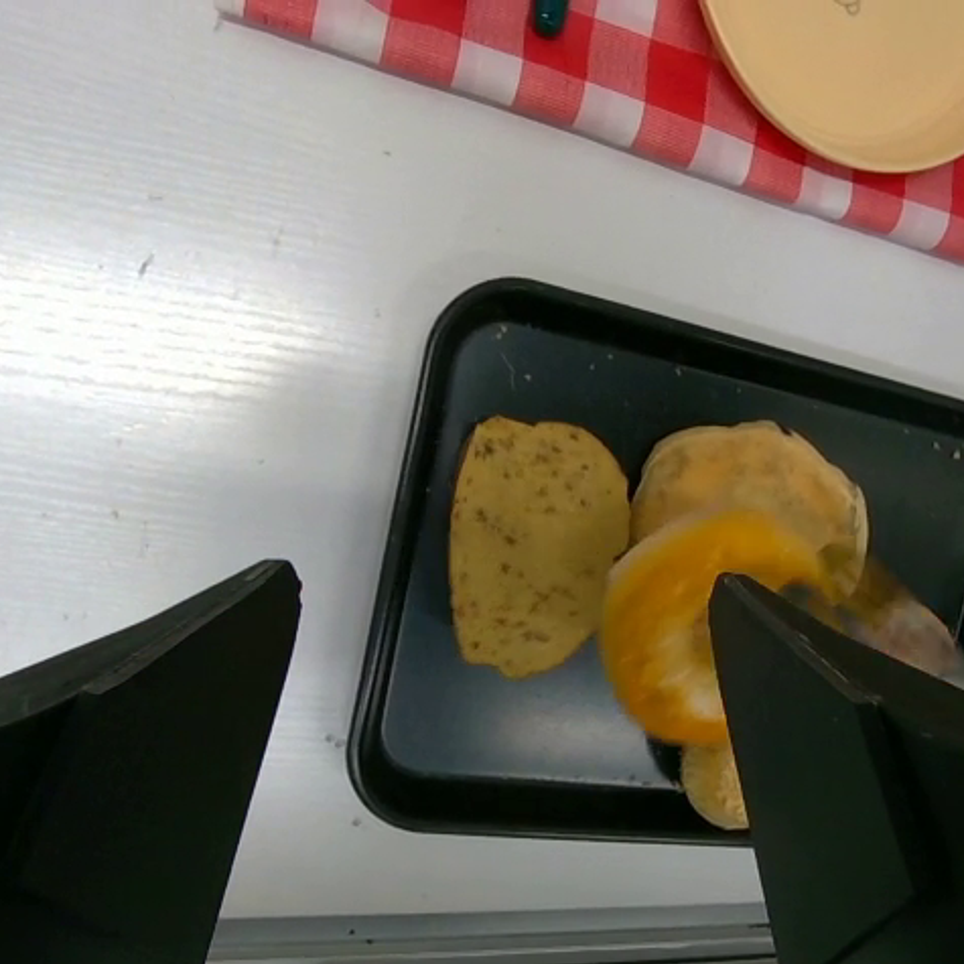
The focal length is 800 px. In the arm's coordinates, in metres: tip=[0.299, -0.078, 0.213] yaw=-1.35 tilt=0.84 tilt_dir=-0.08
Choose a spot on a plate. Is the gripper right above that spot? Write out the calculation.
Plate: pixel (889, 86)
Where the gripper would land: (372, 493)
Offset right in the picture ≈ 0.243 m
Offset up in the picture ≈ 0.193 m
Picture right, in the arm's axes = (cos(yaw), sin(yaw)) = (cos(-1.35), sin(-1.35)) = (0.219, -0.976)
Picture up, in the arm's axes = (-sin(yaw), cos(yaw)) = (0.976, 0.219)
Move = offset right * picture right + offset up * picture up = 0.243 * (0.219, -0.976) + 0.193 * (0.976, 0.219) = (0.242, -0.195) m
New position = tip + move = (0.299, -0.078) + (0.242, -0.195) = (0.541, -0.273) m
Distance to move = sqrt(0.242^2 + (-0.195)^2) = 0.311 m
Lined up (within 0.02 m)? 0.311 >= 0.02, so no
